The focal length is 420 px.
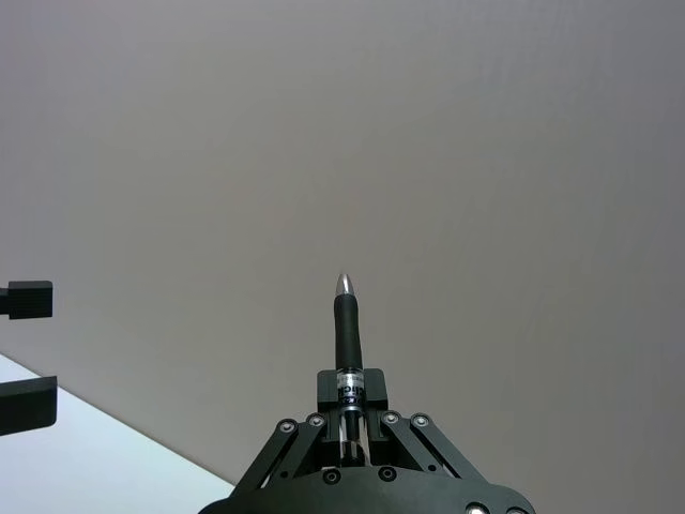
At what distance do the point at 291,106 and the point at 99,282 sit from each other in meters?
0.276

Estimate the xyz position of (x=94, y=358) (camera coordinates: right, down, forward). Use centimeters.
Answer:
(-25.8, 10.6, 44.0)

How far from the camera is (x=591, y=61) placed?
0.240 m

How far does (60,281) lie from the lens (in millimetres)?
460

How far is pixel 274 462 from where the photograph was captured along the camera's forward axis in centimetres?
12.6

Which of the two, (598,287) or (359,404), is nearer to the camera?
(359,404)

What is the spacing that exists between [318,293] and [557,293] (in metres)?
0.164

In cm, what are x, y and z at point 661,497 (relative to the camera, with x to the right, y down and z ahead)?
(17.7, 13.2, 23.1)

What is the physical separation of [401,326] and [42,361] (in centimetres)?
43.0

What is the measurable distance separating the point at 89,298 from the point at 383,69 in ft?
1.223

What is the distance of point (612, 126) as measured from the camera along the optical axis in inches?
9.32

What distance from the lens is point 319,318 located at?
1.066 ft

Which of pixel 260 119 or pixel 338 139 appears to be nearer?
pixel 338 139

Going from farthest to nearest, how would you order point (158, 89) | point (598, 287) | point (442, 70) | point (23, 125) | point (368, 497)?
point (23, 125) > point (158, 89) > point (442, 70) > point (598, 287) > point (368, 497)

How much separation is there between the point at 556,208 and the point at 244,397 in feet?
0.918

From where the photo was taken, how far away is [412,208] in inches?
11.42

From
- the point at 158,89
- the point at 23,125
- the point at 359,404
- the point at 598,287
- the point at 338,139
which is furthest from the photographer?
the point at 23,125

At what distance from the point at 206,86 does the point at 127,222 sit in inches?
6.07

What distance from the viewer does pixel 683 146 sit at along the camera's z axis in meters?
0.223

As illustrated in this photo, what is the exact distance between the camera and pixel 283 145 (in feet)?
1.099

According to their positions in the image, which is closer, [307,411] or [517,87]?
[517,87]

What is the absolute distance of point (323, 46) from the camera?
316 millimetres

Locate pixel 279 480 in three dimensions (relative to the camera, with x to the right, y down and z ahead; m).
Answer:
(-0.016, 0.061, 0.115)
